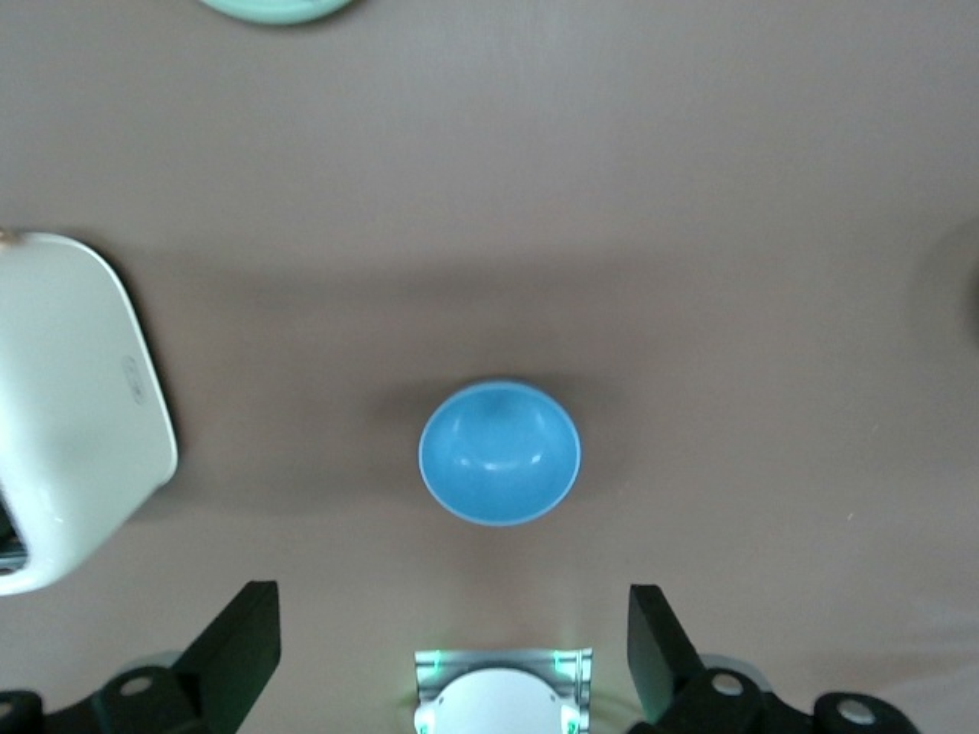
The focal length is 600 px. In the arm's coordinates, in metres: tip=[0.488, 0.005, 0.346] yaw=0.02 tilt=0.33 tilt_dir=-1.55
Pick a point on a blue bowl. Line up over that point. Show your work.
Blue bowl: at (497, 447)
Where the gripper would land: (480, 276)
Offset right in the picture ≈ 0.012 m
Offset up in the picture ≈ -0.153 m
Picture right, in the arm's axes = (cos(yaw), sin(yaw)) = (cos(0.02), sin(0.02)) = (1.000, 0.020)
Picture up, in the arm's axes = (-sin(yaw), cos(yaw)) = (-0.020, 1.000)
Move = offset right × picture right + offset up × picture up = 0.012 × (1.000, 0.020) + (-0.153) × (-0.020, 1.000) = (0.015, -0.153) m
Goal = tip + move = (0.488, 0.005) + (0.015, -0.153) = (0.503, -0.148) m
Distance to move = √(0.015² + (-0.153)²) = 0.154 m
Already lined up (within 0.02 m)? 0.154 ≥ 0.02, so no
